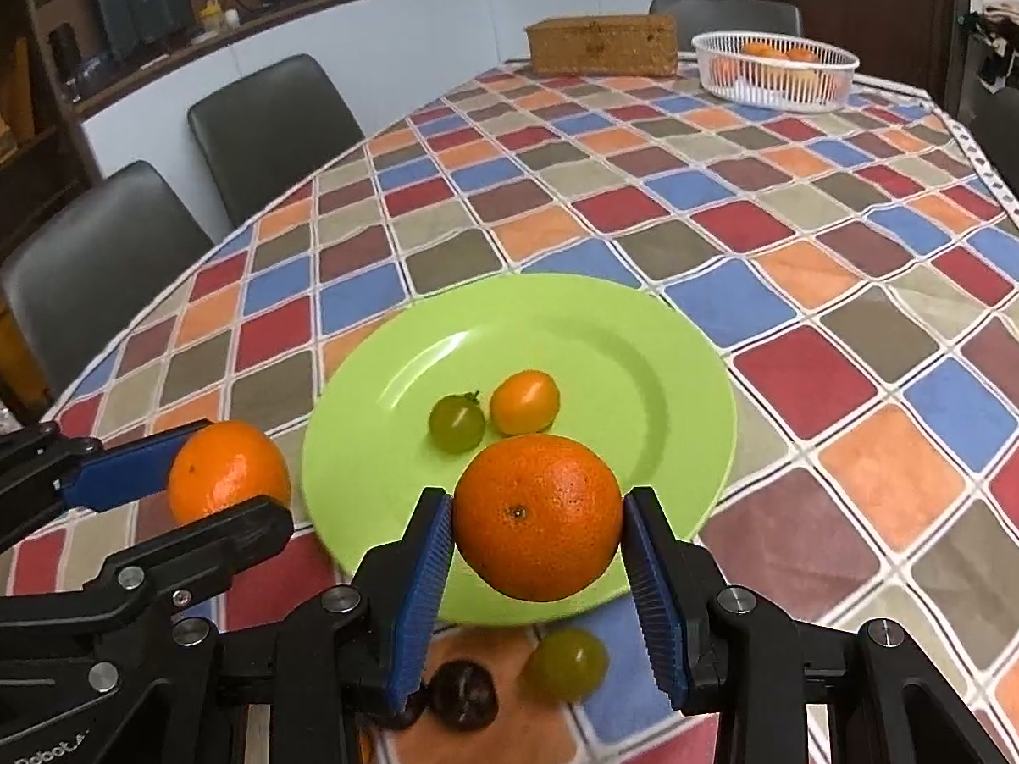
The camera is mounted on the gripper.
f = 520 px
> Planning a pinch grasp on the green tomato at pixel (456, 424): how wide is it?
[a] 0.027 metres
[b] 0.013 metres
a
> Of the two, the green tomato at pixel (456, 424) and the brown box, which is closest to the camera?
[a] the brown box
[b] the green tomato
b
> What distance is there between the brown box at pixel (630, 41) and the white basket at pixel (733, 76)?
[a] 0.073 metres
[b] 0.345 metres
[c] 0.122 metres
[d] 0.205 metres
d
